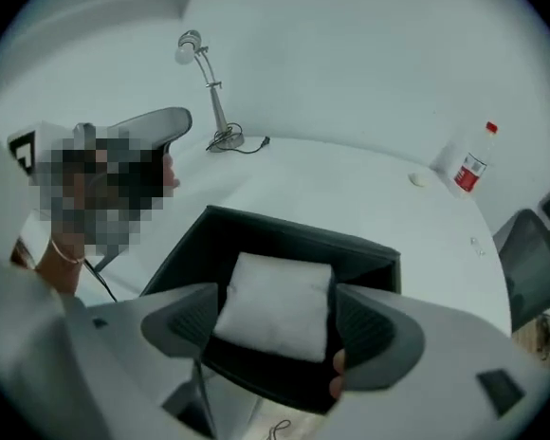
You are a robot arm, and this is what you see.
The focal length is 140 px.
viewer distance to point column 394, row 202:
258 mm
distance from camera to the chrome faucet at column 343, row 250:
No chrome faucet in view
point column 221, row 108 z distance from camera:
433 mm
more remote of the black container at column 299, row 231 and point column 205, row 103:
Point column 205, row 103
